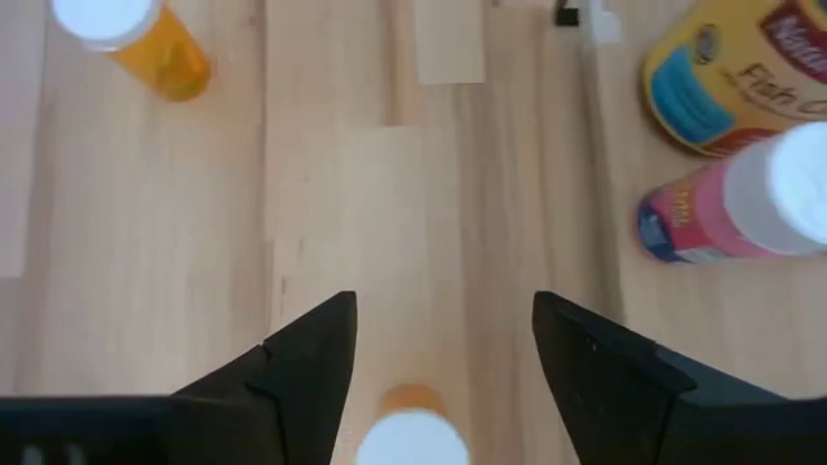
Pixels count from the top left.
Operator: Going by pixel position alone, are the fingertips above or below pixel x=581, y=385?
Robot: Above.
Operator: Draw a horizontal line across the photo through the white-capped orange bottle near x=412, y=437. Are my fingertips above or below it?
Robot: Above.
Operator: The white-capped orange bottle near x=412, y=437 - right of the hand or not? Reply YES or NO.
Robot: NO
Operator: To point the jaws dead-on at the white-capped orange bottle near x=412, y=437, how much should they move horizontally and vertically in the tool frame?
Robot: Left: 1.0 cm / down: 7.3 cm.
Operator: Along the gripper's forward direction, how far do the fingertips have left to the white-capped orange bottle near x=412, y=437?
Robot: Approximately 2.8 cm.
